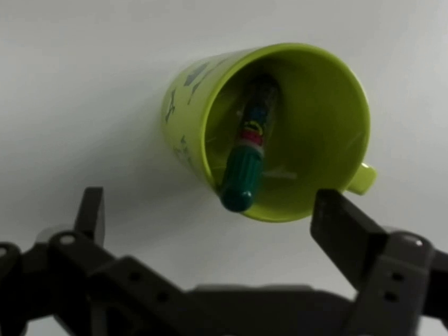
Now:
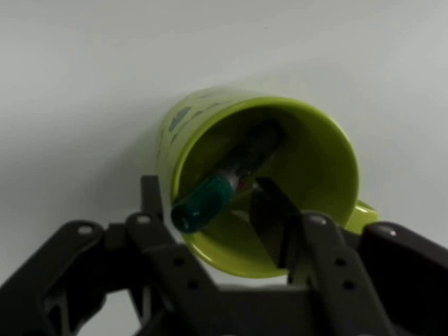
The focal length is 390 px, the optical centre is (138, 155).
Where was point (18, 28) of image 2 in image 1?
out of view
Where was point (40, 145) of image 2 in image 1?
[46, 101]
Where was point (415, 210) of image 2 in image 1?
[394, 187]
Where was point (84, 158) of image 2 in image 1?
[90, 118]
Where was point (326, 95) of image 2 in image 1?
hidden
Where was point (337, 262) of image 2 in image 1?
on the gripper
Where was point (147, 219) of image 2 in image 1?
on the gripper
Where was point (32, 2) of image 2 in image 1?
out of view
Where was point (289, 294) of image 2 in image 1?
on the gripper
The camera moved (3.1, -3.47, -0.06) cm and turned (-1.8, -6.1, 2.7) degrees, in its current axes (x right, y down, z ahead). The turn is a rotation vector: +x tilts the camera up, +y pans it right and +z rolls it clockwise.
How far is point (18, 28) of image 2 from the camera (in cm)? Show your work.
In image 1: out of view, so can't triangulate
Estimated depth ≈ 24.7 cm
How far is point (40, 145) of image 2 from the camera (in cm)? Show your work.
In image 1: (46, 101)
Lens distortion: small
Without the rotation = (46, 101) rotated by (1.8, 6.1, -2.7) degrees = (86, 93)
Shift in y = 93 - 145 = -52 px
Pixels from centre = 93 - 155 = -62 px
Depth = (focal length * move down - pixels from centre * move ahead) / shift = (390 * (-3.47) - (-62) * (-0.06)) / (-52) = (-1353.3 - 3.72) / (-52) = -1357.02 / (-52) = 26.1 cm
